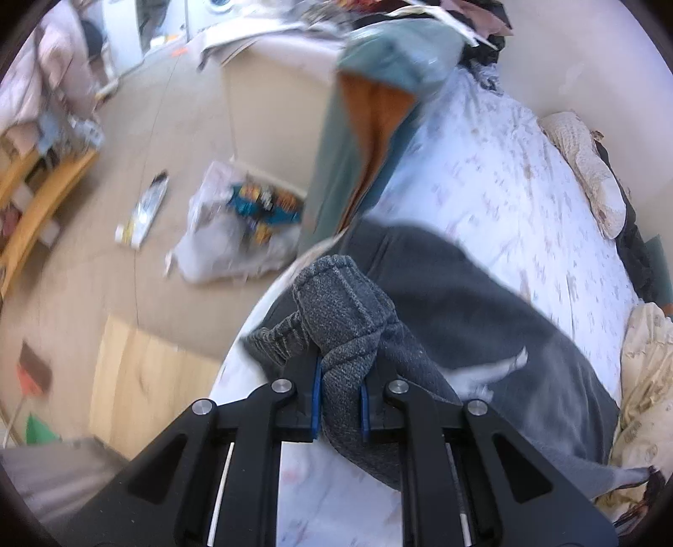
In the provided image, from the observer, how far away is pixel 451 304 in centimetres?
26.6

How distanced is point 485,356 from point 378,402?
0.278 meters

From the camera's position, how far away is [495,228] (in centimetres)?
36.3

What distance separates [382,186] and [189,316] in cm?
62.9

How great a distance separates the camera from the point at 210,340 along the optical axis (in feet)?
2.062

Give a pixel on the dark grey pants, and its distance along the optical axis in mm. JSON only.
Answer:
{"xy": [475, 303], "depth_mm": 277}

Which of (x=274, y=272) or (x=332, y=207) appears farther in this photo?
(x=274, y=272)

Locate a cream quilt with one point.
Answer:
(648, 378)

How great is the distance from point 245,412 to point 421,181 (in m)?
0.342

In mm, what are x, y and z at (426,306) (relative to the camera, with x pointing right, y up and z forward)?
(93, -37, 259)

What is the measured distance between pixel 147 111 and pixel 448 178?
4.808ft

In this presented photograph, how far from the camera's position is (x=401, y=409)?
0.070 m

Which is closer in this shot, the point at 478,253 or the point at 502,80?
the point at 478,253

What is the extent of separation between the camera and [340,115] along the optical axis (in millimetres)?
190

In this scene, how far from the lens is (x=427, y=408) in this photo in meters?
0.066

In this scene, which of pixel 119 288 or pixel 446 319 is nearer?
pixel 446 319

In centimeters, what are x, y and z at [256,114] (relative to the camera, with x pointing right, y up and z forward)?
(-18.5, 35.6, 49.2)

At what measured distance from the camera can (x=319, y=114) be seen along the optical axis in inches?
16.42

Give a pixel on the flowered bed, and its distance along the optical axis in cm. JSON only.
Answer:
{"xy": [496, 177], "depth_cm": 42.7}

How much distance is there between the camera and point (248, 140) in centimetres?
59.1
